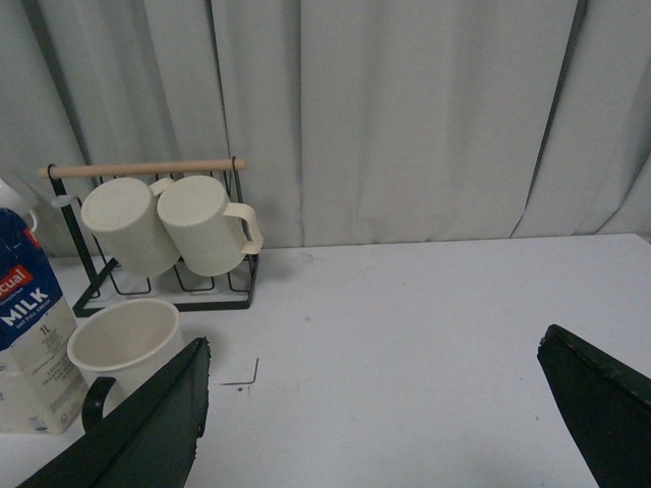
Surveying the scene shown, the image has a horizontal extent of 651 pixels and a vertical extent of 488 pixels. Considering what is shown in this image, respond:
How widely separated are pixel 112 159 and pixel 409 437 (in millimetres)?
501

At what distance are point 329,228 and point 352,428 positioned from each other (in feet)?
1.090

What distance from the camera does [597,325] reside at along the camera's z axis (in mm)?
488

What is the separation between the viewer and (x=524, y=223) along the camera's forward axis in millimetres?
643

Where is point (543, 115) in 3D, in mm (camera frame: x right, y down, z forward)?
(283, -174, 523)

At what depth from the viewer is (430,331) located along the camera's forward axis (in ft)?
1.592

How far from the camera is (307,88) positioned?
492 mm

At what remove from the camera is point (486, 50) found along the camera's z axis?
481 mm

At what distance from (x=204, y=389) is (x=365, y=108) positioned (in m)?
0.474

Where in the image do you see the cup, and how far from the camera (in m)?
[124, 346], 0.413 m

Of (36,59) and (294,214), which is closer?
(36,59)

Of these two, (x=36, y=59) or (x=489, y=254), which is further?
(x=489, y=254)

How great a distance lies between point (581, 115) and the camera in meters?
0.525

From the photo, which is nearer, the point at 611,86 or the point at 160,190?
the point at 160,190

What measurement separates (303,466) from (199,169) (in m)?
0.350

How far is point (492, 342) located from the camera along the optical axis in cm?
46.8

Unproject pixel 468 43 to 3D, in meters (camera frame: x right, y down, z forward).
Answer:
(0.169, -0.245, 0.478)

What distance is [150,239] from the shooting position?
0.445m
